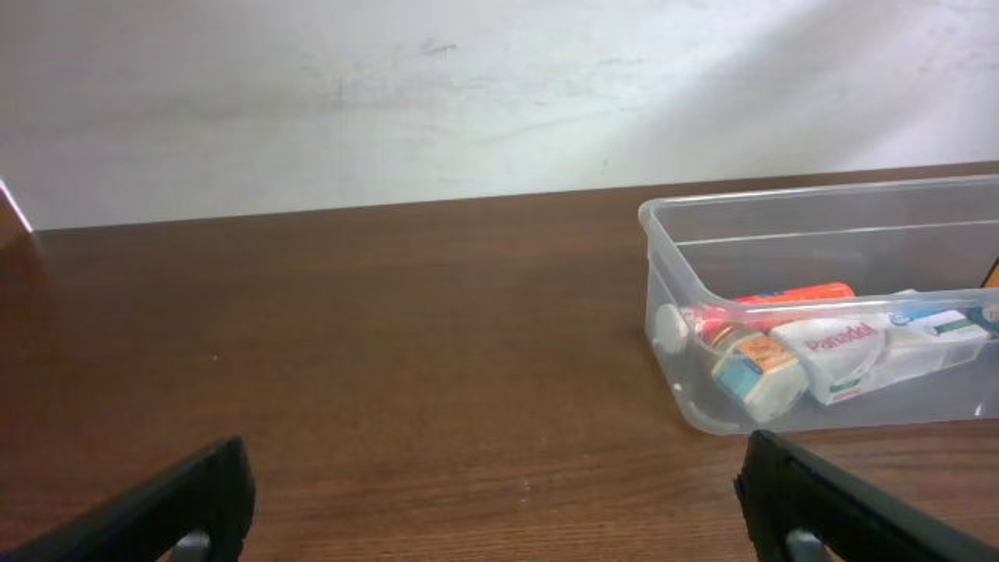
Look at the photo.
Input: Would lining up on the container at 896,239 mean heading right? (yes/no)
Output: Yes
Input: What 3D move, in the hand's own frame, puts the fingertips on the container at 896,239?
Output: Right 28.3 centimetres, down 5.8 centimetres and forward 26.5 centimetres
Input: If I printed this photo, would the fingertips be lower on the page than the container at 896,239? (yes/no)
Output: Yes
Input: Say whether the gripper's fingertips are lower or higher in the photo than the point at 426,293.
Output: Lower
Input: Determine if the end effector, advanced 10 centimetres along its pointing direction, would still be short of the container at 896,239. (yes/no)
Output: Yes
